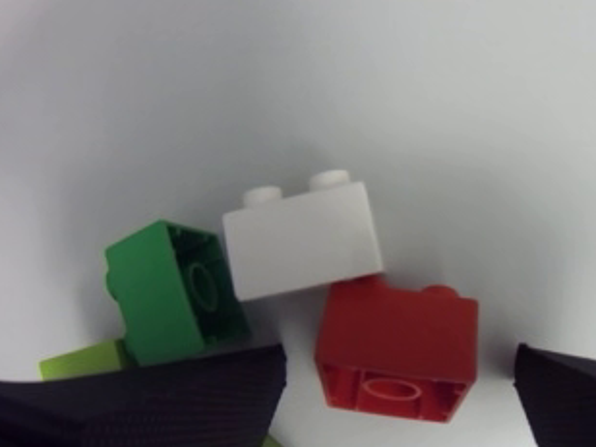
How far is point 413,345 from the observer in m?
0.08

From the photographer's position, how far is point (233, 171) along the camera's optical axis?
13.0 cm

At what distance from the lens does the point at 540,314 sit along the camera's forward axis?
104 millimetres

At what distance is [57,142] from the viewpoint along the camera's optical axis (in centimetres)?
15.1

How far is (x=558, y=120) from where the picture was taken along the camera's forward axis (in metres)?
0.11

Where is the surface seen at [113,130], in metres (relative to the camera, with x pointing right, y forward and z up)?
(-0.067, 0.144, 0.032)

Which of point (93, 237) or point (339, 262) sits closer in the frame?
point (339, 262)

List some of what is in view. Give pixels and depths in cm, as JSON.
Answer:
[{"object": "dark green brick", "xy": [173, 291], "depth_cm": 9.6}, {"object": "red brick", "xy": [397, 347], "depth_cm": 8.1}, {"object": "white brick", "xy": [304, 235], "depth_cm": 9.0}]

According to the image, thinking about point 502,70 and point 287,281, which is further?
point 502,70

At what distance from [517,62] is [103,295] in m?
0.15

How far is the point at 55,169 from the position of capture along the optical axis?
150 millimetres

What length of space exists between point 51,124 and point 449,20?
15.1 cm

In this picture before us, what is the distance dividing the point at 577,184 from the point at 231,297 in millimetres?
103

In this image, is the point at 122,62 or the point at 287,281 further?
the point at 122,62

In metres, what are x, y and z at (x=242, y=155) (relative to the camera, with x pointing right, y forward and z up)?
(-0.017, 0.130, 0.020)

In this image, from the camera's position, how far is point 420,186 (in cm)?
11.7

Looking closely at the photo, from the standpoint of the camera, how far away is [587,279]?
102mm

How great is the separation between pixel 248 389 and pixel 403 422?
0.159 feet
